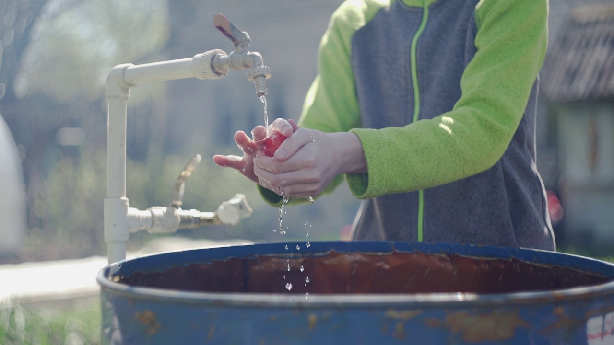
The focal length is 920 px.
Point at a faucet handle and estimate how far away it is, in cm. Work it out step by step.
Position in the image: (182, 181)
Edges: (172, 206), (197, 154)
Span in pixels = sqrt((197 - 172)^2 + (206 - 154)^2) = 58 px
Real span: about 6.7 cm
Depth = focal length * real span / span in pixels = 920 * 6.7 / 58 = 106.3 cm
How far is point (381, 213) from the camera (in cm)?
100.0
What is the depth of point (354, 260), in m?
0.882
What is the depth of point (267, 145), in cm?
82.8
